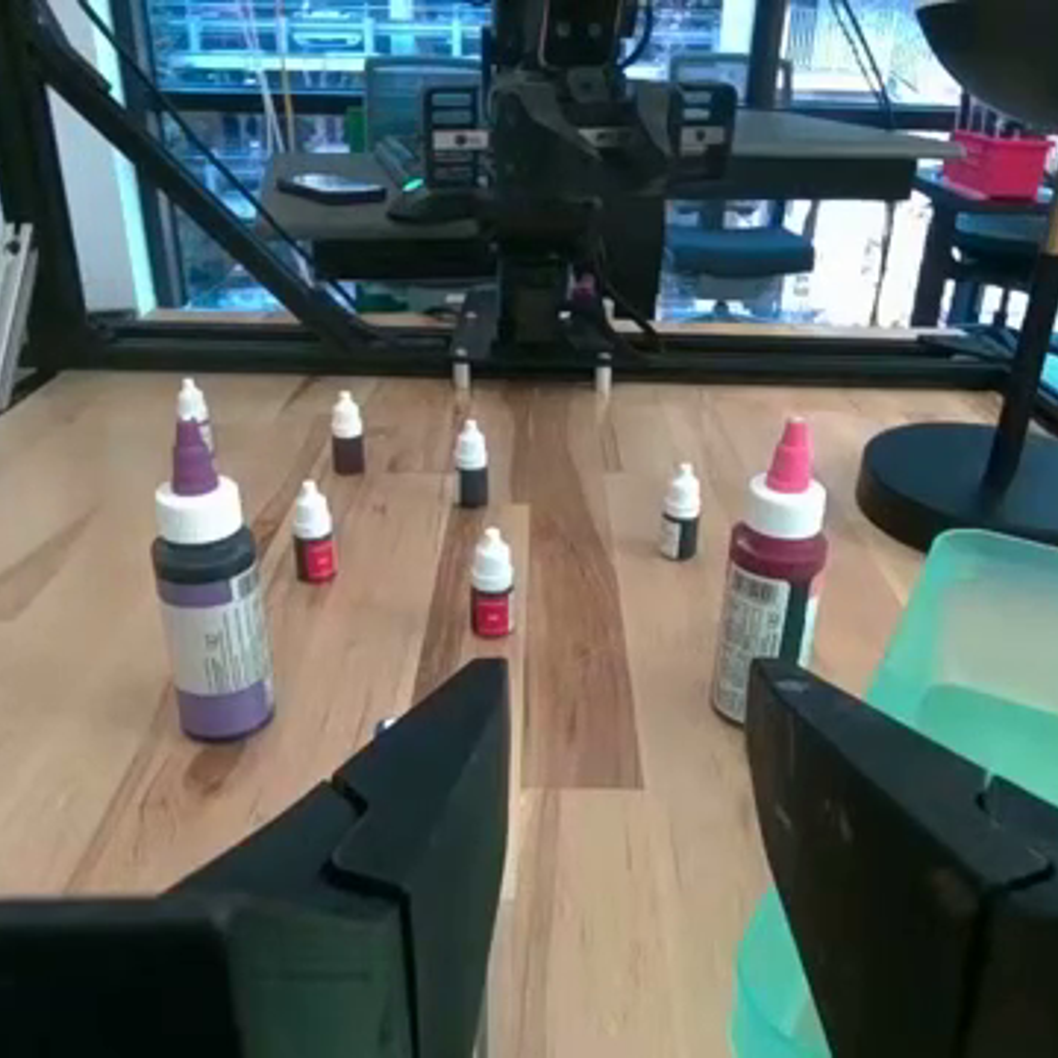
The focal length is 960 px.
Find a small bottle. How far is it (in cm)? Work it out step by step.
Position in the image: (312, 509)
Edges: (305, 483), (319, 582)
Span in pixels = √((319 - 305)² + (582 - 483)²) = 100 px
True span ≈ 4.7 cm
Distance = focal length × true span / span in pixels = 960 × 4.7 / 100 = 45.1 cm
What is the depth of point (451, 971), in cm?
7.5
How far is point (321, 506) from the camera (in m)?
0.45
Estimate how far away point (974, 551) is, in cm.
36.3
